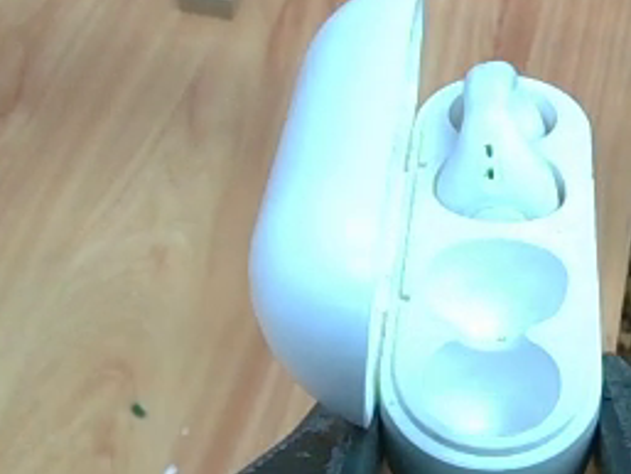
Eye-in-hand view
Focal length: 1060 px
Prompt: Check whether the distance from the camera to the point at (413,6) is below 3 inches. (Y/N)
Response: N.

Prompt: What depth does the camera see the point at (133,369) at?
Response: Looks like 14.7 inches.

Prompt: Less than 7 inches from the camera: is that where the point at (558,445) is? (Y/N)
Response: Y.

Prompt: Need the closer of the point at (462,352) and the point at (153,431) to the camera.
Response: The point at (462,352) is in front.

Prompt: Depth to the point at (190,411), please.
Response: Roughly 14.3 inches from the viewpoint.

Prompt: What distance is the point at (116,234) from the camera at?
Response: Estimated at 15.9 inches.

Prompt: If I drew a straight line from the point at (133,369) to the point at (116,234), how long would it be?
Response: I'd say 2.2 inches.

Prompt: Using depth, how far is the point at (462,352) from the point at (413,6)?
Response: approx 1.6 inches

